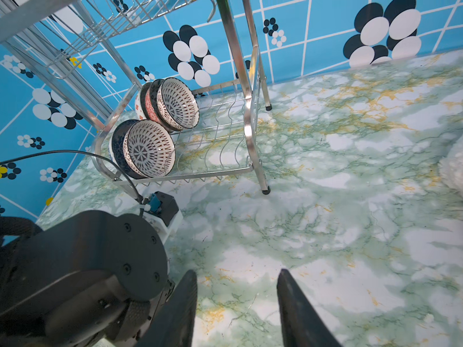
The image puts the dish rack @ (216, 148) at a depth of 48.9 centimetres.
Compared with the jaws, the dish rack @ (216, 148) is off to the left.
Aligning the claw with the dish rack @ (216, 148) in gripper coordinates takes 4.2 centimetres left and 8.6 centimetres down.
